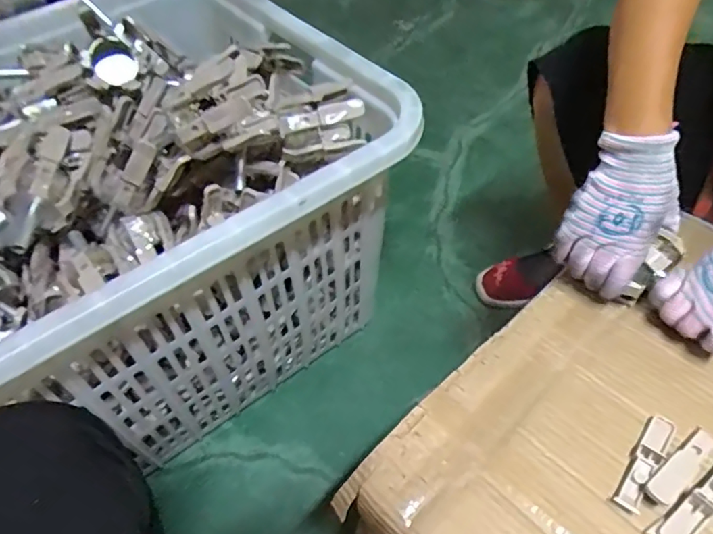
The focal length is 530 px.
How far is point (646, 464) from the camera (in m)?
0.439
